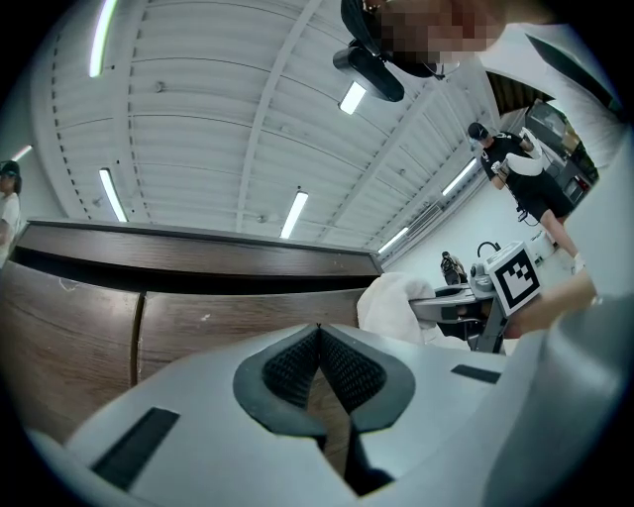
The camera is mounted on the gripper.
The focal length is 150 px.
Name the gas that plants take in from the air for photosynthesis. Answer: Plants take in carbon dioxide for photosynthesis.
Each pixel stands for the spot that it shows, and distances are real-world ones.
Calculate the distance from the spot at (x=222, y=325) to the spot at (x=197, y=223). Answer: 3.32 metres
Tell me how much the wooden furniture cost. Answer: Can't tell from the photo.
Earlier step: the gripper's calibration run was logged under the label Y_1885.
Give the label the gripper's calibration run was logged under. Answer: The calibration run was logged under the label Y_1885.
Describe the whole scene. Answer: A wide-angle wrist view shows dark gripper jaws in front of brown wooden furniture, with a white cloth and a device bearing a black-and-white square marker to the right. Several people are around the room, including one leaning in close at the top right. Overhead is a white ribbed ceiling with long bright lights.
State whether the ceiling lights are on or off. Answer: They are on.
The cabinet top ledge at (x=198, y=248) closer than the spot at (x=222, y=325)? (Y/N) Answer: N
